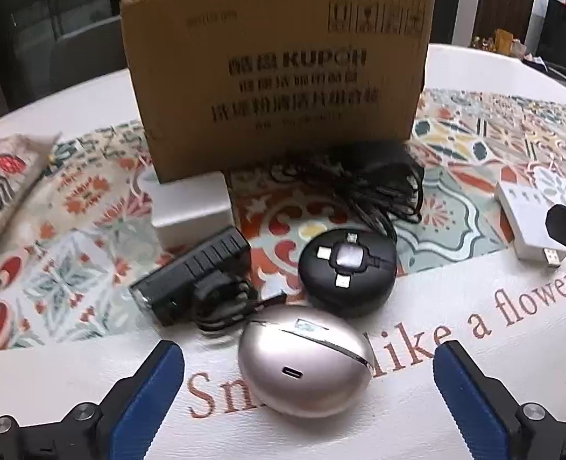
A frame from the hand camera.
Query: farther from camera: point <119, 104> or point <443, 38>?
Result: point <443, 38>
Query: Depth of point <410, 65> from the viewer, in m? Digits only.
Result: 0.233
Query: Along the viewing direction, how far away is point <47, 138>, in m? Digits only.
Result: 0.297
